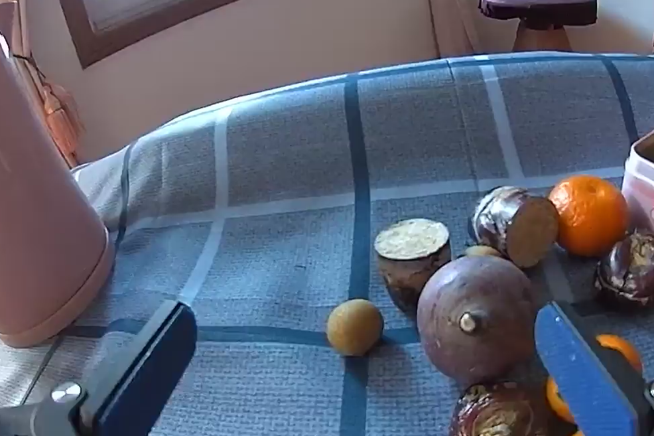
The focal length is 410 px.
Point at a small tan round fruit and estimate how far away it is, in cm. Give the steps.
Location: (354, 326)
Endpoints: (331, 347), (377, 308)
Size in the image = sqrt((377 - 331)^2 + (347 - 308)^2) = 60 px
True size ≈ 2.7 cm
Distance from the camera = focal length * true size / size in the image = 410 * 2.7 / 60 = 18.4 cm
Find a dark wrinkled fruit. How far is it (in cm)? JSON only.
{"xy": [636, 269], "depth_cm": 15.7}
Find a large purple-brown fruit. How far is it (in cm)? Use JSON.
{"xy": [477, 319], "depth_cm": 13.1}
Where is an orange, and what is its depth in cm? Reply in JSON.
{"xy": [589, 215], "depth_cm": 18.5}
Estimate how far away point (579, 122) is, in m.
0.268
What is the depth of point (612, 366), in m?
0.072
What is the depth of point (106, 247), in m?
0.271
